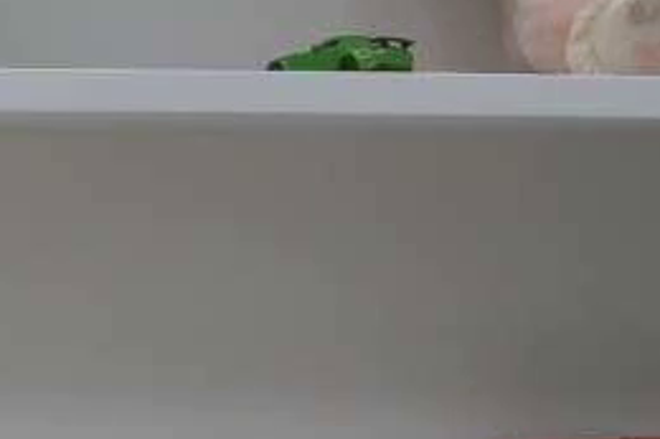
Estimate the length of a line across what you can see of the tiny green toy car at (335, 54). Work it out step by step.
Real size ≈ 6.1 cm
Edge pixels: (293, 54), (412, 54)
Size in the image = 412 - 293 = 119 px
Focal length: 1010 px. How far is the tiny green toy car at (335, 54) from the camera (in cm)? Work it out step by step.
Depth = focal length × real size / size in the image = 1010 × 6.1 / 119 = 51.8 cm
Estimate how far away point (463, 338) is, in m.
0.69
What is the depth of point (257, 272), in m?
0.68
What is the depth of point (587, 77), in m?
0.43
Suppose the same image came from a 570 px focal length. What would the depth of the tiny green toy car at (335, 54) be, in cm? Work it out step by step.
Depth = focal length × real size / size in the image = 570 × 6.1 / 119 = 29.2 cm
